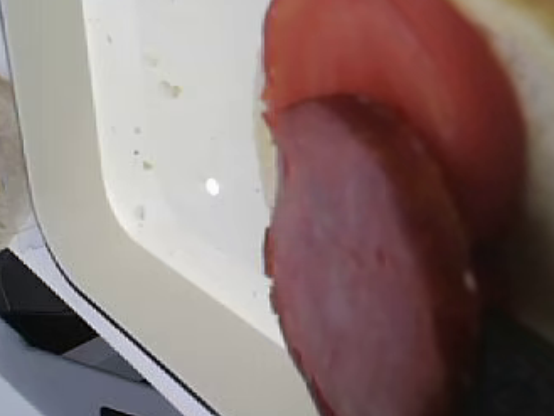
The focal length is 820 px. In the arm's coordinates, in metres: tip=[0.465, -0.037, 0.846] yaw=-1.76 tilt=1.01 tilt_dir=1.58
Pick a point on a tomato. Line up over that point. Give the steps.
Tomato: at (359, 27)
Where the gripper would land: (312, 301)
Offset right in the image ≈ -0.017 m, after correcting for the viewing angle (in raw pixels, the point is right of the landing spot)
Offset up in the image ≈ 0.036 m
Image right, in the arm's axes = (cos(yaw), sin(yaw)) = (cos(-1.76), sin(-1.76)) = (-0.188, -0.982)
Image up, in the arm's axes = (-sin(yaw), cos(yaw)) = (0.982, -0.188)
Move = offset right × image right + offset up × image up = -0.017 × (-0.188, -0.982) + 0.036 × (0.982, -0.188) = (0.039, 0.010) m
Goal = tip + move = (0.465, -0.037) + (0.039, 0.010) = (0.504, -0.027) m
Length of the move = √(0.039² + 0.010²) = 0.040 m
Lined up before moving (within 0.02 m)? 0.040 ≥ 0.02, so no
